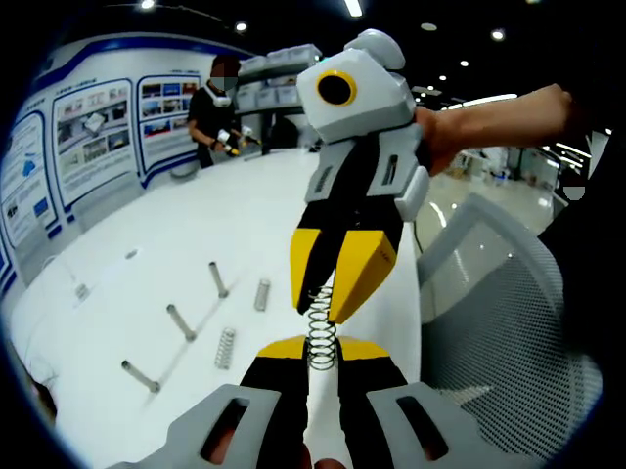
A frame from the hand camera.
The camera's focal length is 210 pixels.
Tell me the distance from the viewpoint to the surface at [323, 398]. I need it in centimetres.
roughly 15.6 centimetres
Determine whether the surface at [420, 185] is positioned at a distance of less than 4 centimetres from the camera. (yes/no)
no
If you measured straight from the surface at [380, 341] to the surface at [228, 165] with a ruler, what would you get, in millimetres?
roughly 1287 millimetres
